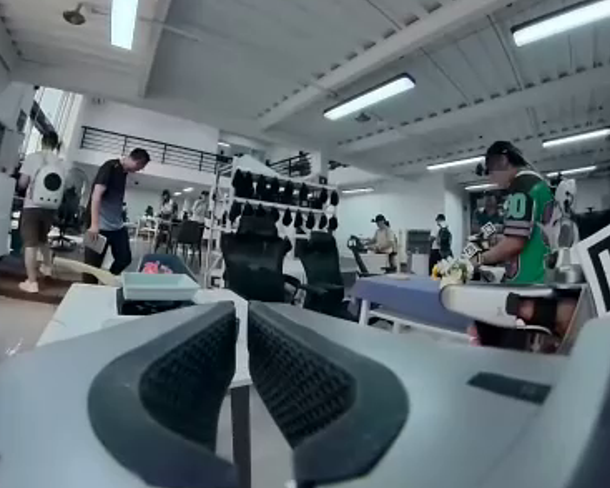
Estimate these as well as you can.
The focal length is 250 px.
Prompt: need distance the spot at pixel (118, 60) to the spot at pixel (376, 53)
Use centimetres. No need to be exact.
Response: 305 centimetres

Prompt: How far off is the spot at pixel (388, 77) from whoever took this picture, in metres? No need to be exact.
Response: 2.59 metres

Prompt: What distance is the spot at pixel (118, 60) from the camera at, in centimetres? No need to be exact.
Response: 195 centimetres

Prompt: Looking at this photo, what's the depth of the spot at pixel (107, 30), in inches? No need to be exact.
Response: 56 inches

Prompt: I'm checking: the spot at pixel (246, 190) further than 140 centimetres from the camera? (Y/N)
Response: Y

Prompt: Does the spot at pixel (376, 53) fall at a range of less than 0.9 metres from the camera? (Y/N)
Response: N

